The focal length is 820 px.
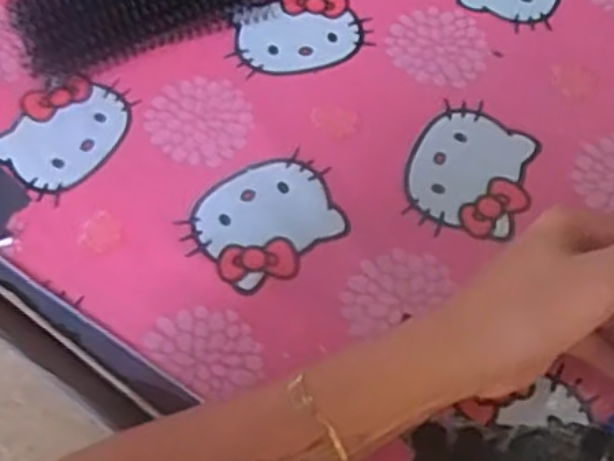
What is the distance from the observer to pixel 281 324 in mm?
459

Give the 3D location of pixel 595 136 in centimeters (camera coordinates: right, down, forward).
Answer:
(17.7, -5.8, 49.1)

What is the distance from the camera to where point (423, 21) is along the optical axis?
53.9cm

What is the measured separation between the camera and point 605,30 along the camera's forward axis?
1.720ft

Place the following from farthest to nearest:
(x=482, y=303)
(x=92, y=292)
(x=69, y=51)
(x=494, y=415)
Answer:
1. (x=69, y=51)
2. (x=92, y=292)
3. (x=494, y=415)
4. (x=482, y=303)

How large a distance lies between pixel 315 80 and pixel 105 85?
0.136 metres

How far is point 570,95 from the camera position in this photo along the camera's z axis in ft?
1.657

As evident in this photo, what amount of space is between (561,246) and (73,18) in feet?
1.151

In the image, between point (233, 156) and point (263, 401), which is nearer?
point (263, 401)

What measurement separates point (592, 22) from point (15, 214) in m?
0.386

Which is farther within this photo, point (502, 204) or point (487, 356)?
point (502, 204)

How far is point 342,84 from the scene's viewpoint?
1.711ft

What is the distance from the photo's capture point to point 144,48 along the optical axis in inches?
21.10

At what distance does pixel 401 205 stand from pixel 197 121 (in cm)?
14.0

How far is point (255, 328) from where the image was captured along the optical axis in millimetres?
459

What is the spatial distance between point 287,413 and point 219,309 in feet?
0.351

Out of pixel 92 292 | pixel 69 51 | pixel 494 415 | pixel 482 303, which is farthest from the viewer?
pixel 69 51

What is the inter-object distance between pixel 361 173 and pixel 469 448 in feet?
0.549

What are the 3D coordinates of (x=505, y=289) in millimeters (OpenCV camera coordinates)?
(86, 25, 354)

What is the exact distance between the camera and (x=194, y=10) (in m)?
0.541

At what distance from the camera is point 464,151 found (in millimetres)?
493

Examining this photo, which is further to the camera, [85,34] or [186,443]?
[85,34]

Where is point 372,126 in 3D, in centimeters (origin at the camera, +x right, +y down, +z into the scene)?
(4.1, -6.5, 50.6)
